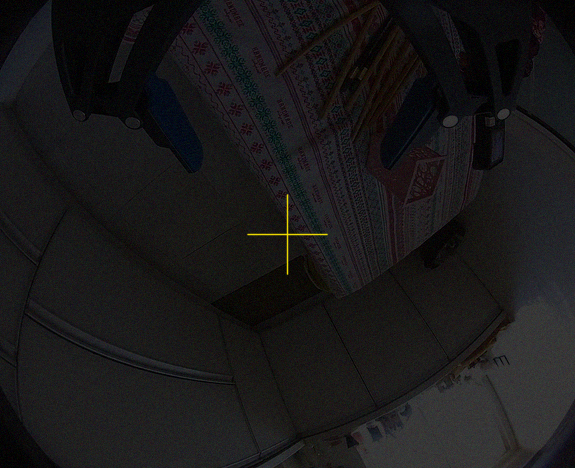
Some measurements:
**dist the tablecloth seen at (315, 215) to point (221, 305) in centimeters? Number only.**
82.9

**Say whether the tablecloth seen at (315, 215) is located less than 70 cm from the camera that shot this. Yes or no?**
Yes

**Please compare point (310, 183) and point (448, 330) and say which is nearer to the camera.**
point (310, 183)

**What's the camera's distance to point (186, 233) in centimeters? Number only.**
67.7

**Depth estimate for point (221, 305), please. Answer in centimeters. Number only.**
100.5

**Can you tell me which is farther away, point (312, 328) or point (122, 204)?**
point (312, 328)

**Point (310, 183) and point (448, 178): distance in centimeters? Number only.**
40.5

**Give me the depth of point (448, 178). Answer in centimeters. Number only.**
45.6

